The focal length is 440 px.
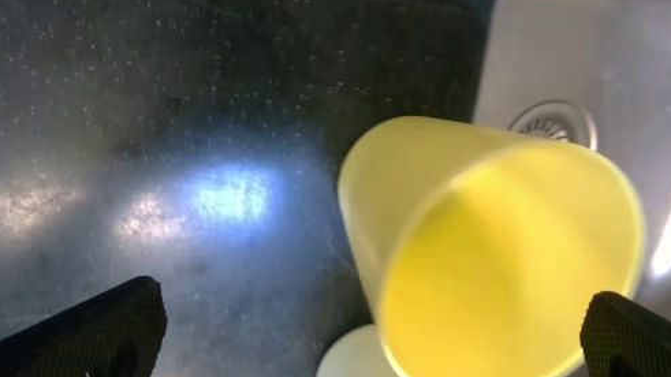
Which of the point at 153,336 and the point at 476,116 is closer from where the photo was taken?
the point at 153,336

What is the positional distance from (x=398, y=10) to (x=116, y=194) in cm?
12.3

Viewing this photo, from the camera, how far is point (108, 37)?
0.143 metres

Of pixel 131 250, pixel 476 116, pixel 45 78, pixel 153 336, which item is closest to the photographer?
pixel 153 336

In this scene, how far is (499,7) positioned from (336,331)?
0.510ft

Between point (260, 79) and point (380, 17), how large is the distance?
5.1 cm

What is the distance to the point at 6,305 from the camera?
160mm

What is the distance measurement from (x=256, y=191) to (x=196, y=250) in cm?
3.2

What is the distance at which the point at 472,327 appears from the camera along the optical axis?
0.142 m

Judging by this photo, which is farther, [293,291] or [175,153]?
[293,291]

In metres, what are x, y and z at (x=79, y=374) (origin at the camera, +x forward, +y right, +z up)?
(0.073, -0.041, -0.030)

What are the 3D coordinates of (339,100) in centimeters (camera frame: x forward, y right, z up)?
(17.0, 0.2, 3.4)

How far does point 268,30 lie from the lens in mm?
156

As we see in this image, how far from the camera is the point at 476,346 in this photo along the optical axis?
137mm

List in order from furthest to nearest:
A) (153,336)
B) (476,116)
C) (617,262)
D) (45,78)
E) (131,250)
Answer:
1. (476,116)
2. (131,250)
3. (45,78)
4. (617,262)
5. (153,336)

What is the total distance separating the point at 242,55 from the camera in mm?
156

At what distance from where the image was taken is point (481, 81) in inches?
7.22

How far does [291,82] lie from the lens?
16.3 cm

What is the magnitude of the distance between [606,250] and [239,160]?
0.124 meters

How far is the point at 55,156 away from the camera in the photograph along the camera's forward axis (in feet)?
0.490

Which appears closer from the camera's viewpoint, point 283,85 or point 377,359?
point 283,85

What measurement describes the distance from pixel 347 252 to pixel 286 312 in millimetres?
37

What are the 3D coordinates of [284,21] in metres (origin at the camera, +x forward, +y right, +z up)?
(0.156, -0.018, 0.059)
